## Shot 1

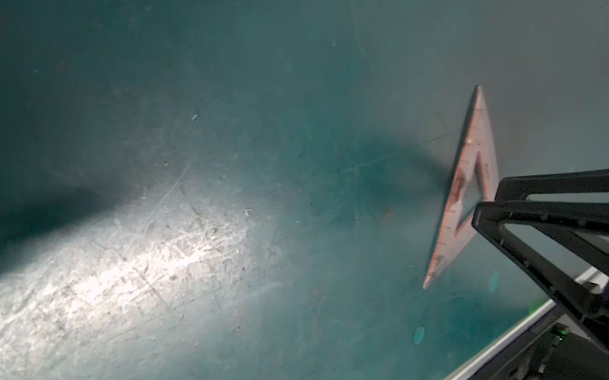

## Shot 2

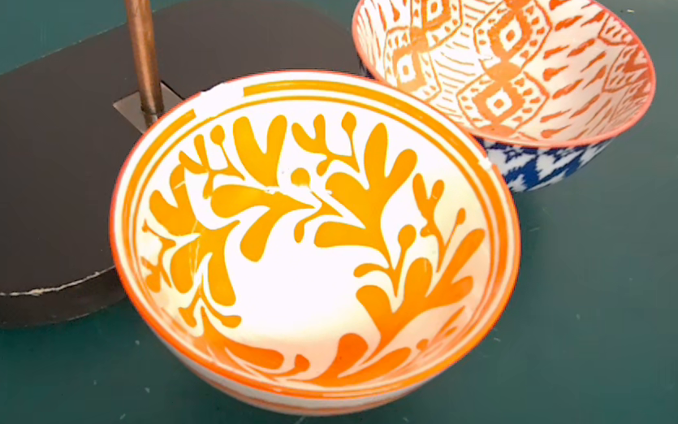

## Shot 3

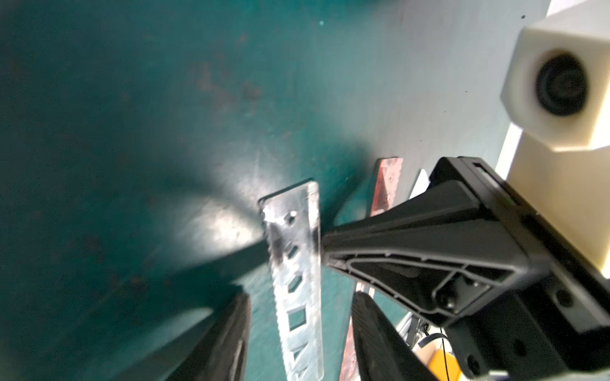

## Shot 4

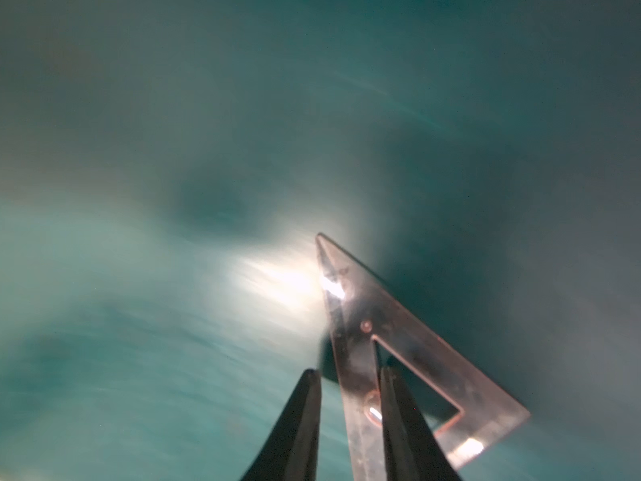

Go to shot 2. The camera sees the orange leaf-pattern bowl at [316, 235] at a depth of 18.4 centimetres.
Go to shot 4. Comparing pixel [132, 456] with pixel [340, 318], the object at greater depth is pixel [132, 456].
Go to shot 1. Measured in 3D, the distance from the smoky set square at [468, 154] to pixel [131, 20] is 21.9 centimetres.
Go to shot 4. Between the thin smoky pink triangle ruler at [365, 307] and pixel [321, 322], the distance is 1.9 centimetres.
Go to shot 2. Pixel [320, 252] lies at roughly 18.2 centimetres from the camera.
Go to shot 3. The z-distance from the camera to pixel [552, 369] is 9.0 centimetres.
